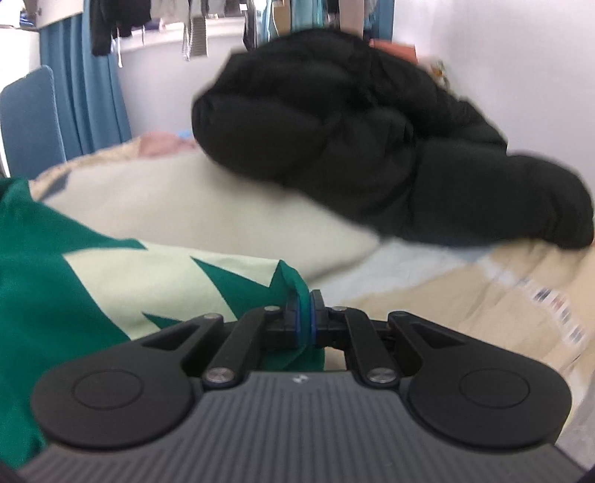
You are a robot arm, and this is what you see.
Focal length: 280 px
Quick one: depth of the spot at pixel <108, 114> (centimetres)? 149.3 centimetres
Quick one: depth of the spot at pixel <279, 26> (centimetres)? 107.9 centimetres
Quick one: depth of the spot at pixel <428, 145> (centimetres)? 33.0 centimetres
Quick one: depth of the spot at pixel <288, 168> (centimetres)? 27.3 centimetres
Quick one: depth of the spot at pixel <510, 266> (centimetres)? 23.5 centimetres
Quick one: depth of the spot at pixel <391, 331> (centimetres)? 8.4 centimetres
